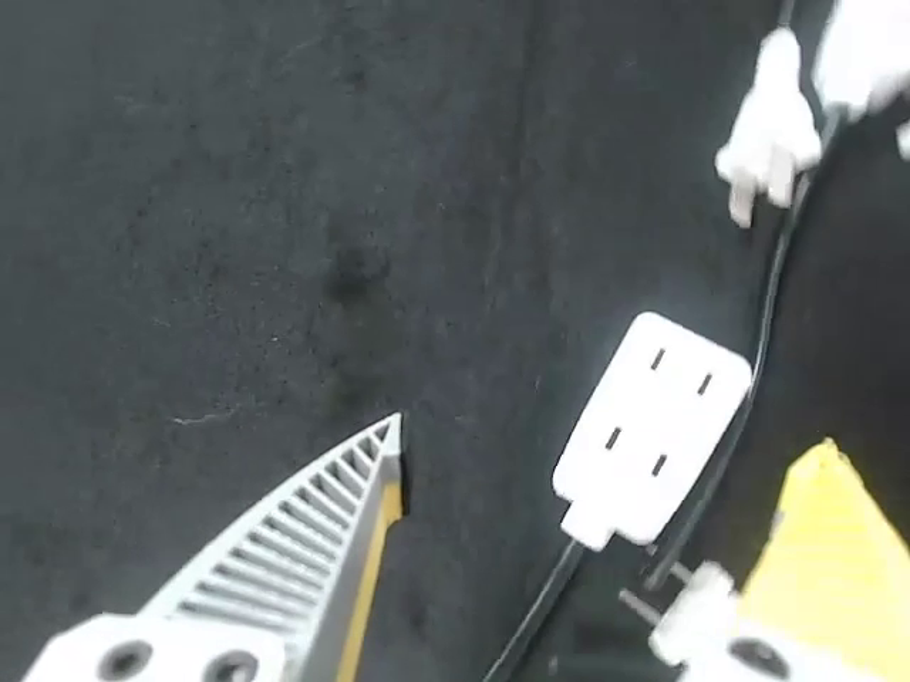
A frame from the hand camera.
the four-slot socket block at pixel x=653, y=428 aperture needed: 3.0 cm
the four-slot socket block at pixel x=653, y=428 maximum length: 6.0 cm
